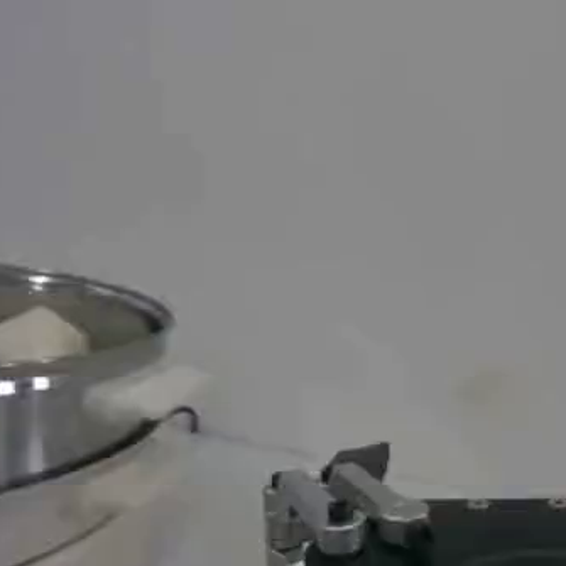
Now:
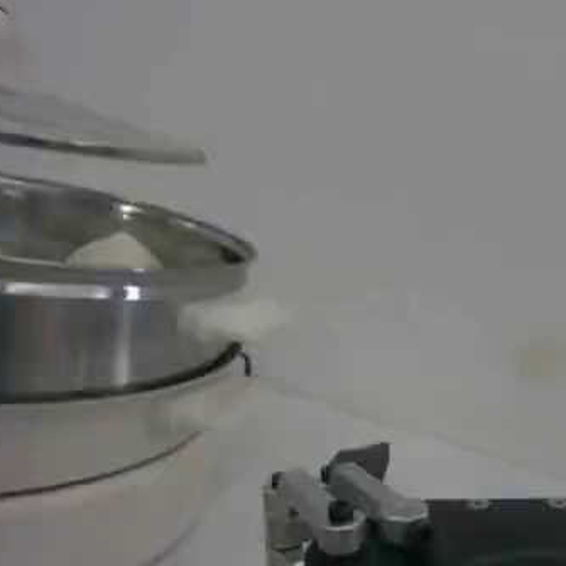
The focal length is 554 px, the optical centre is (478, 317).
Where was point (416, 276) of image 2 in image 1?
[354, 317]
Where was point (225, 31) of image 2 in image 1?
[144, 89]
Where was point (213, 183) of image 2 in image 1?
[144, 239]
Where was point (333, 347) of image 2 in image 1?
[278, 393]
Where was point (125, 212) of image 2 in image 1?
[38, 283]
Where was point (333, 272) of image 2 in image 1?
[272, 319]
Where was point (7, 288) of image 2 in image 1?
out of view
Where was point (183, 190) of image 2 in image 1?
[113, 248]
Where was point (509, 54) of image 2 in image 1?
[426, 96]
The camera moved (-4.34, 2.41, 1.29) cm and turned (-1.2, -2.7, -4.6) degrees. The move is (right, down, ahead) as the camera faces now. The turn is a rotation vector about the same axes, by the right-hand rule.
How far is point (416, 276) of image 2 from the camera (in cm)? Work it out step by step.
Match in image 1: (354, 317)
Lens distortion: small
Without the rotation = (354, 317) rotated by (1.2, 2.7, 4.6) degrees = (382, 297)
Parallax in x = 382 - 416 = -34 px
Pixels from centre = 382 - 478 = -96 px
Depth = (focal length × move right - pixels from centre × move ahead) / parallax = (554 × (-4.34) - (-96) × 1.29) / (-34) = (-2404.36 - (-123.84)) / (-34) = -2280.52 / (-34) = 67.1 cm
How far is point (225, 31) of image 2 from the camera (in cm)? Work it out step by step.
Match in image 1: (144, 89)
Lens distortion: too large to triangulate
Depth ≈ 64.8 cm
